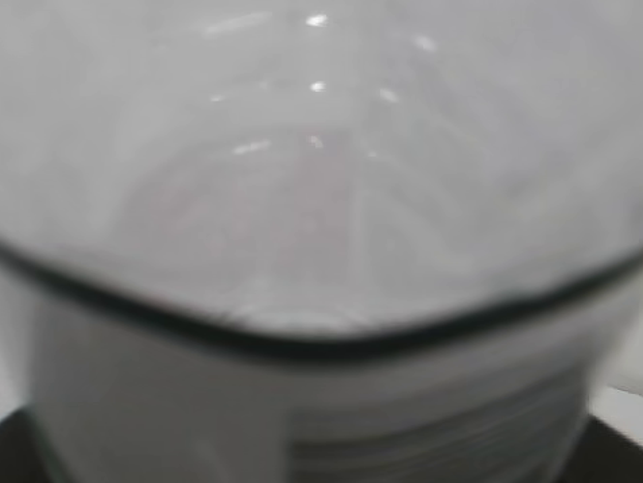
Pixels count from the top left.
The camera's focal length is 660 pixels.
1. Let me know the depth of the surface at (x=12, y=45).
Somewhere near 11.3 inches.
2. Of the surface at (x=568, y=445) and the surface at (x=591, y=163), which one is farther from the camera?
It's the surface at (x=591, y=163).
3. What's the range from the camera to the surface at (x=7, y=81)?
Roughly 11.4 inches.
